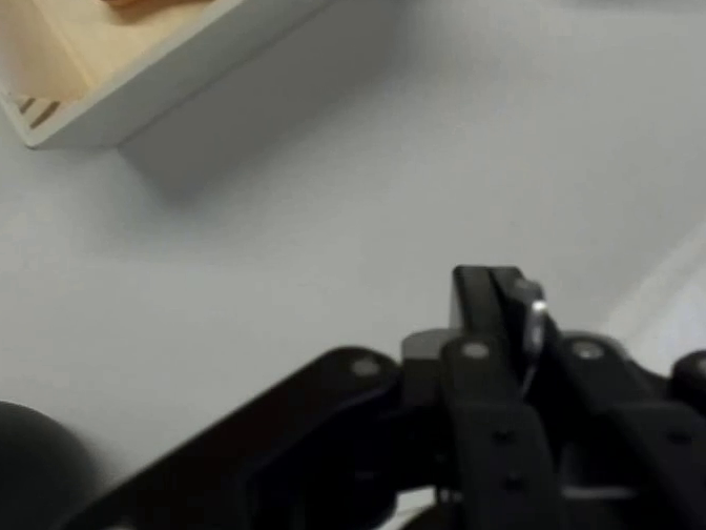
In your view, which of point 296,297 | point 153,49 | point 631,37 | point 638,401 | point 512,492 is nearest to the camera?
point 512,492

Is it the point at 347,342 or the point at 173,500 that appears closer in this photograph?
the point at 173,500

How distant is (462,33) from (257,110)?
0.251 ft

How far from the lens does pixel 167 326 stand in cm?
29.0

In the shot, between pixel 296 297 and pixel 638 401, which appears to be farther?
pixel 296 297

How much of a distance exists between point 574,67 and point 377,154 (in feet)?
0.238

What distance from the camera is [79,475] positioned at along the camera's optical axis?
28.7 centimetres

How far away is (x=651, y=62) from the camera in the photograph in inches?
10.10

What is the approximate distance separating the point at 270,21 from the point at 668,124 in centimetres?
13.7

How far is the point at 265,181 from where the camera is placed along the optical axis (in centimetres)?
27.7

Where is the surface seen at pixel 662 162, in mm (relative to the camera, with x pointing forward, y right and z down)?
(262, 105, -35)

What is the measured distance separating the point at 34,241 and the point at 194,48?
11.5 centimetres

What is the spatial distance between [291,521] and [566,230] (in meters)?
0.189

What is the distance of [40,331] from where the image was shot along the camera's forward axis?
0.973 ft

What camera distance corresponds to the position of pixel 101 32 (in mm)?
271

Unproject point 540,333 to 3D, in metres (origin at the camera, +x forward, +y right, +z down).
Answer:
(0.138, 0.033, 0.012)

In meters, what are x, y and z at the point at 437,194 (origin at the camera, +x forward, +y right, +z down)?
(0.271, 0.030, -0.025)

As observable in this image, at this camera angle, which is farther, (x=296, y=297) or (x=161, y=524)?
(x=296, y=297)

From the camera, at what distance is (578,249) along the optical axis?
0.270 metres

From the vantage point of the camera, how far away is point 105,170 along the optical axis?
0.283 metres

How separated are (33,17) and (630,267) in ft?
0.739

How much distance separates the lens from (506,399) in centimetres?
10.9

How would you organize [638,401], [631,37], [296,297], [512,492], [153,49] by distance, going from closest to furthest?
[512,492], [638,401], [153,49], [631,37], [296,297]
